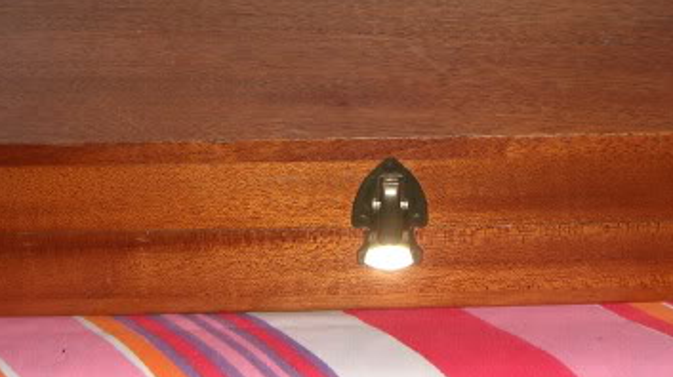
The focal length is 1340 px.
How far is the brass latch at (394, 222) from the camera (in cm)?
49.3
